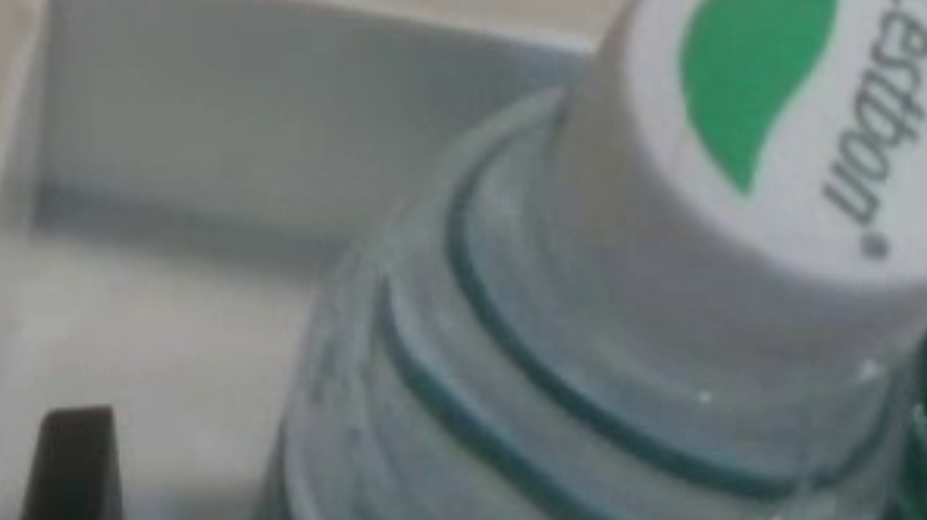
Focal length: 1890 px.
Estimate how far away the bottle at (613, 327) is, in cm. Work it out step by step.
True span ≈ 4.9 cm
Edges: (391, 217), (893, 467)
Apparent span = √((893 - 391)² + (467 - 217)²) = 561 px
Depth = focal length · true span / apparent span = 1890 · 4.9 / 561 = 16.5 cm
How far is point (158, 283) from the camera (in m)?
0.336
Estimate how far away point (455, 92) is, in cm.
29.7
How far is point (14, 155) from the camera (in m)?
0.269
